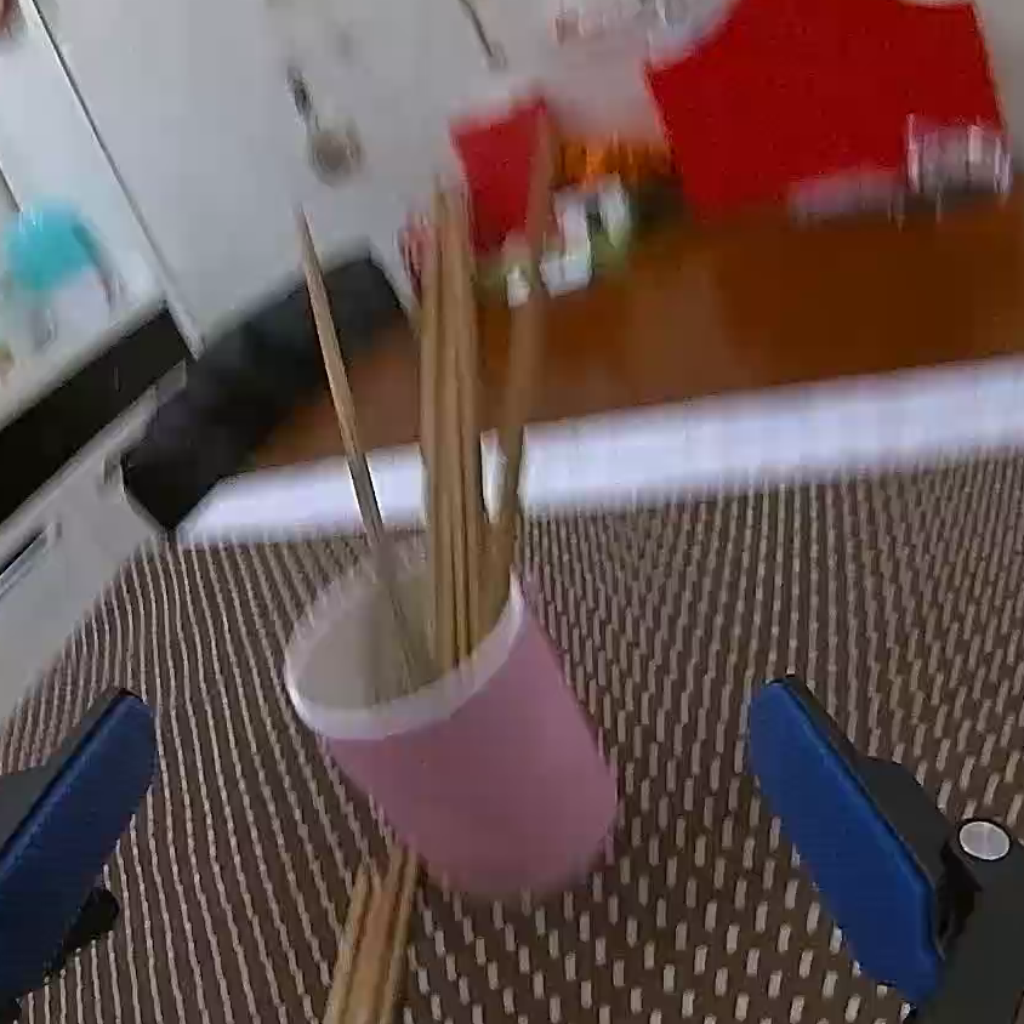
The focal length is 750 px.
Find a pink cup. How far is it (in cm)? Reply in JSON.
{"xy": [487, 769], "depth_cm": 20.7}
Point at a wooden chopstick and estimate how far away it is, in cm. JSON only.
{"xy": [386, 567], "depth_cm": 25.8}
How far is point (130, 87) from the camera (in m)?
1.23
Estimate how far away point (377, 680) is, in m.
0.26
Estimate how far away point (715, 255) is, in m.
0.71
